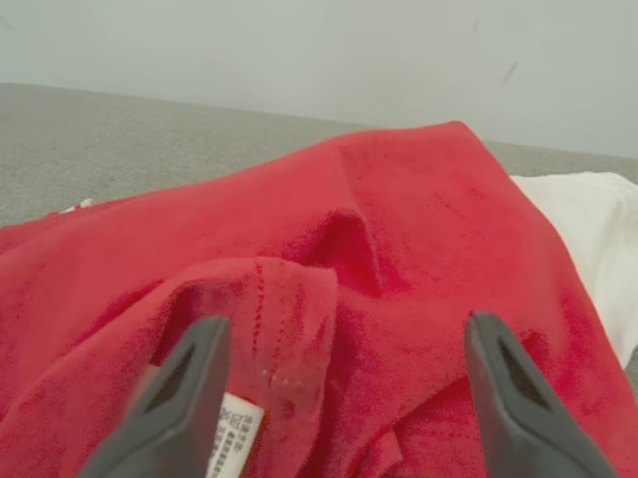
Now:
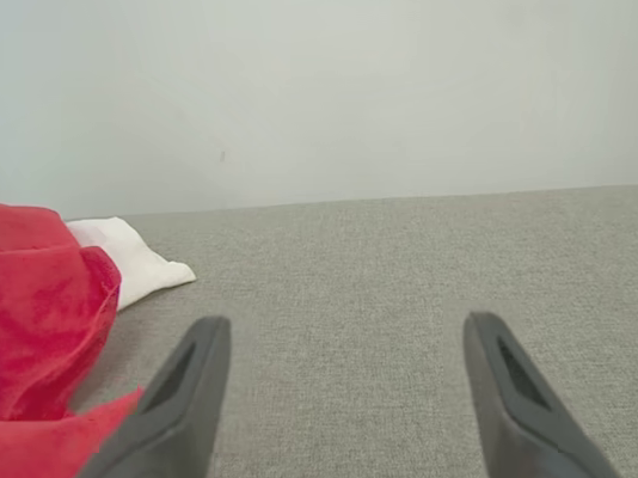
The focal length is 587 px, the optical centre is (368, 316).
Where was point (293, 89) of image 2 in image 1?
[631, 6]
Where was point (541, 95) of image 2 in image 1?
out of view
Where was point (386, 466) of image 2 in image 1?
out of view
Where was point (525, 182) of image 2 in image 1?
out of view
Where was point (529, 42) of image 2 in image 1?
out of view
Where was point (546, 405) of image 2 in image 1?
on the gripper
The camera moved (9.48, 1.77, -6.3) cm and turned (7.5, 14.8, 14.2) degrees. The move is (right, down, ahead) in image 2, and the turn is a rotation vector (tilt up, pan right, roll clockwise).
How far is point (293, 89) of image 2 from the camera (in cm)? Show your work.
Match in image 1: (631, 6)
Lens distortion: small
With the camera's turn undone = (631, 6) rotated by (-7.5, -14.8, -14.2) degrees = (392, 83)
Disparity in x = 392 - 293 = 99 px
Pixels from centre = 392 - 368 = 24 px
Depth = (focal length * move right - pixels from centre * move ahead) / disparity = (587 * 9.48 - 24 * (-6.3)) / 99 = (5564.76 - (-151.2)) / 99 = 5715.96 / 99 = 57.7 cm
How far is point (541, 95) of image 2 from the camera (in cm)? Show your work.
Match in image 1: out of view, so can't triangulate
Estimated depth ≈ 56.7 cm
